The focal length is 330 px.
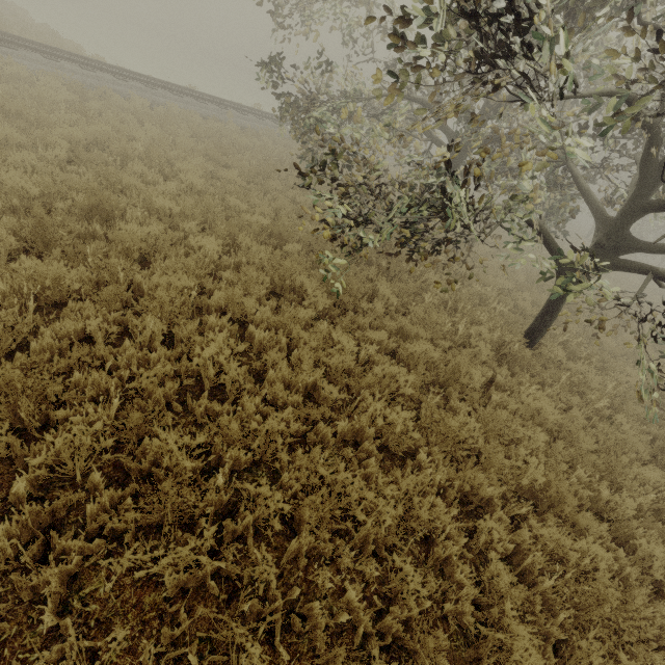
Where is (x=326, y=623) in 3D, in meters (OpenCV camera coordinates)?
(-0.05, 2.56, 2.92)

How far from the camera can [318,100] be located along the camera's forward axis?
30.8ft

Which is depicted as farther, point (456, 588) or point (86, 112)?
point (86, 112)

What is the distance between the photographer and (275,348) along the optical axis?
4812 mm

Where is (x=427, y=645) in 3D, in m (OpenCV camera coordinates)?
(0.79, 2.61, 2.77)

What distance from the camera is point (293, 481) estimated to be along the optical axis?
3.51 m

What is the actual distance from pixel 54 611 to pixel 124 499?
0.83 metres

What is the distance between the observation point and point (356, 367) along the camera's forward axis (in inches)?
227

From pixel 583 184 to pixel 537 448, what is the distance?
5490 mm

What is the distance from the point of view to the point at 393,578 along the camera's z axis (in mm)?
3301

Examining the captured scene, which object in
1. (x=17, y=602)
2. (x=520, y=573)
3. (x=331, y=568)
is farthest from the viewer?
(x=520, y=573)

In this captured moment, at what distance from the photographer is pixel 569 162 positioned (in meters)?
7.19

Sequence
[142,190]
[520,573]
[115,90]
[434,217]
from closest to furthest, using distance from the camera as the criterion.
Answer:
[520,573] < [434,217] < [142,190] < [115,90]

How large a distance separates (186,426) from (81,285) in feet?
8.28

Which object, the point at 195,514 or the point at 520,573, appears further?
the point at 520,573

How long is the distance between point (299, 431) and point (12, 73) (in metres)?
15.3

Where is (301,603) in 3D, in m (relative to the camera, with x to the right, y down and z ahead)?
(-0.28, 2.43, 2.98)

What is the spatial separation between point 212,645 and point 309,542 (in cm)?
101

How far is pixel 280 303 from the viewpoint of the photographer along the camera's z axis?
648cm

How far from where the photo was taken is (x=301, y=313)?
5.77m

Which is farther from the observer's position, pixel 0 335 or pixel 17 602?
pixel 0 335

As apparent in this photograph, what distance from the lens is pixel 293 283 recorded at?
6.73 metres
